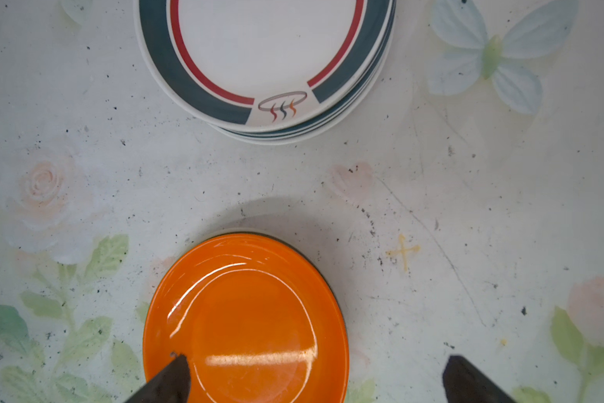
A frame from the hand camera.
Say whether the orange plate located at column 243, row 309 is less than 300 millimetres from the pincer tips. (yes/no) yes
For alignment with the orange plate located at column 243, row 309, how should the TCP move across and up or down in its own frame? left: 55 millimetres, down: 61 millimetres
